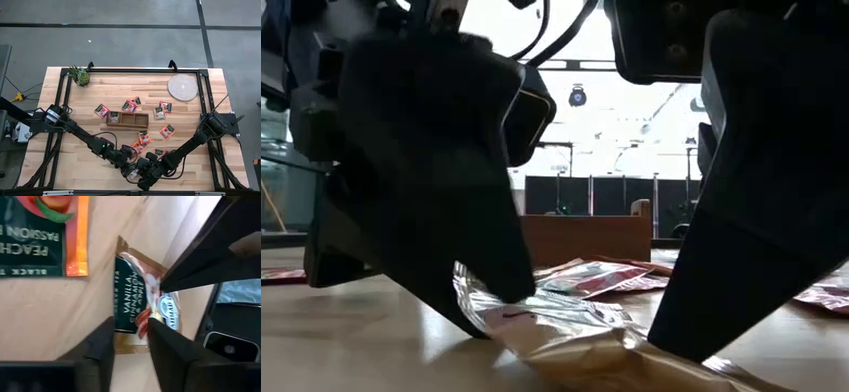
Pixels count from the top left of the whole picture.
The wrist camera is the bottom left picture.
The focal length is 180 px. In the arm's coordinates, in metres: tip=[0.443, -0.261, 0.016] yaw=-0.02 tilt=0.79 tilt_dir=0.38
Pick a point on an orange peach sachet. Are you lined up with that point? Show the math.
Orange peach sachet: at (13, 234)
Going straight down, the gripper lands at: (131, 326)
Gap right in the image ≈ -0.064 m
Gap up in the image ≈ 0.045 m
Image right, in the arm's axes = (cos(yaw), sin(yaw)) = (cos(-0.02), sin(-0.02)) = (1.000, -0.020)
Image up, in the arm's axes = (-sin(yaw), cos(yaw)) = (0.020, 1.000)
Move = gap right × image right + gap up × image up = -0.064 × (1.000, -0.020) + 0.045 × (0.020, 1.000) = (-0.063, 0.046) m
New position = tip + move = (0.443, -0.261) + (-0.063, 0.046) = (0.380, -0.215) m
Length of the move = √((-0.063)² + 0.046²) = 0.078 m
Lined up (within 0.02 m)? 0.078 ≥ 0.02, so no
